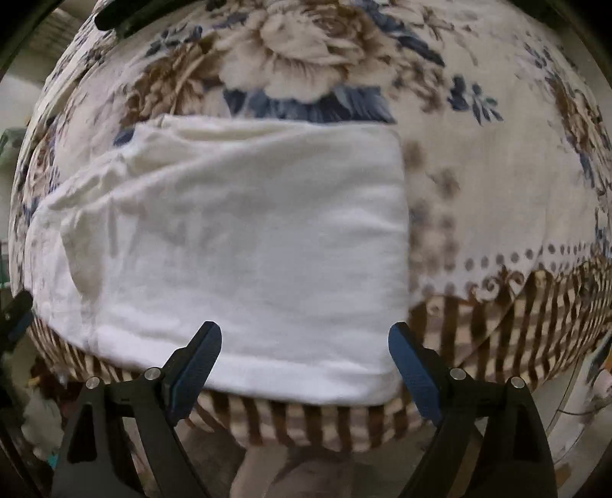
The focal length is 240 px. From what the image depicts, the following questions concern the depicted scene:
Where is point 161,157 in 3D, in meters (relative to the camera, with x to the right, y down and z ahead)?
(-0.130, -0.091, 0.169)

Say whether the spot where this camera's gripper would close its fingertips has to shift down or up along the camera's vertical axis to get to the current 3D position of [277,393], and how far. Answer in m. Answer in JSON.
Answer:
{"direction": "down", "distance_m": 0.068}

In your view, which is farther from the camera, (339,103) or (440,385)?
(339,103)

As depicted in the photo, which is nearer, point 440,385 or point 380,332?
point 440,385

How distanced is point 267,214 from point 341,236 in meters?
0.054

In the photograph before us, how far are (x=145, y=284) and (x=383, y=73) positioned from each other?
0.297m

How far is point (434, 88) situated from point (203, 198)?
24.3cm

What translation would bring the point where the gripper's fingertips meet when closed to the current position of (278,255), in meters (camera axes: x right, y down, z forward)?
(-0.021, -0.038, 0.037)

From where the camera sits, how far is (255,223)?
0.544ft

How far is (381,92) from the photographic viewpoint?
0.562 feet

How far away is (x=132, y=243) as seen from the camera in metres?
0.168

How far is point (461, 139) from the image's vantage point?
16.7 cm

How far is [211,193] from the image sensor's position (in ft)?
0.532

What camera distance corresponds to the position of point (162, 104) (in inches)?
7.28

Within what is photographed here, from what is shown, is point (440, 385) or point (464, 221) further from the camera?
point (464, 221)

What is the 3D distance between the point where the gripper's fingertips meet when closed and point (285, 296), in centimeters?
4.0

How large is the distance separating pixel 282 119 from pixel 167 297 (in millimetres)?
180

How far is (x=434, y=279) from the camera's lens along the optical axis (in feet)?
0.593

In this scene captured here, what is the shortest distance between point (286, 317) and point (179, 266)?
0.308 ft

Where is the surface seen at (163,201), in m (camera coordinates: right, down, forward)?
(-0.116, -0.046, 0.163)

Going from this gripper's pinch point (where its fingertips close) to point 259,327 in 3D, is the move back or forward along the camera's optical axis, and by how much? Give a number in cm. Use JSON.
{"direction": "forward", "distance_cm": 3.5}

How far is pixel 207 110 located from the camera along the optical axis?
18.3 centimetres

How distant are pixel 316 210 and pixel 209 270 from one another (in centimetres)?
9.1

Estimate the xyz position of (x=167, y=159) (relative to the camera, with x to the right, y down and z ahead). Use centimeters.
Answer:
(-12.3, -8.7, 16.9)

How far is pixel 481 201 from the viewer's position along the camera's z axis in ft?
0.560
